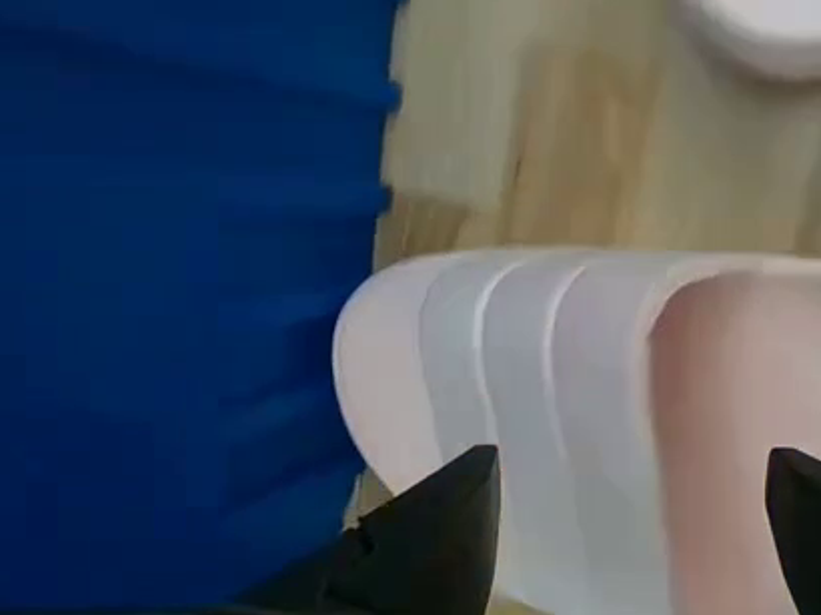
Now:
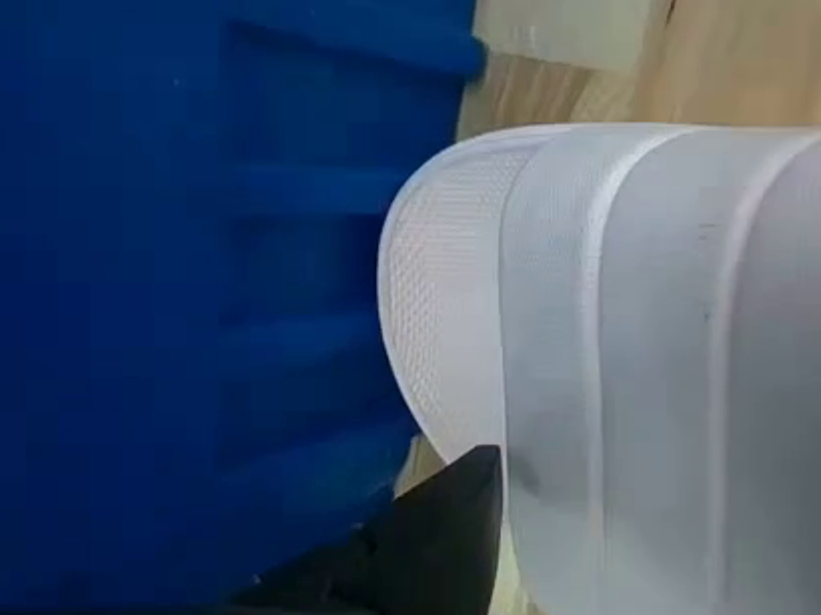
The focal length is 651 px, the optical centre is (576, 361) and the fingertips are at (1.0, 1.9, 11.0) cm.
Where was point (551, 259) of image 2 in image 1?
[453, 341]
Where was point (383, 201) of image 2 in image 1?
[322, 311]
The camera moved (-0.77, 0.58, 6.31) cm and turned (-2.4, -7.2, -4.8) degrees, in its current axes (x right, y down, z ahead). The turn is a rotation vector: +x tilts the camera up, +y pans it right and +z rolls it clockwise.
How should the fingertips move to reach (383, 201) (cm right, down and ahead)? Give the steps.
Match in image 1: (322, 311)
Lens distortion: small
With the camera's turn undone = (322, 311) rotated by (2.4, 7.2, 4.8) degrees = (417, 269)
Disparity in y = 269 - 201 = 68 px
Pixels from centre = 269 - 361 = -92 px
Depth = (focal length * move down - pixels from centre * move ahead) / disparity = (651 * 0.58 - (-92) * 6.31) / 68 = (377.58 - (-580.52)) / 68 = 958.1 / 68 = 14.1 cm
Right of the camera = (x - centre x) * depth / focal length = (383 - 576) * 14.1 / 651 = -4.2 cm
Down from the camera = (y - centre y) * depth / focal length = (201 - 361) * 14.1 / 651 = -3.5 cm
From the fingertips = (right, down, depth) - fingertips = (-4.2, -3.5, 14.1) - (1.0, 1.9, 11.0) = (-5.2, -5.4, 3.1) cm
Between the fingers? no
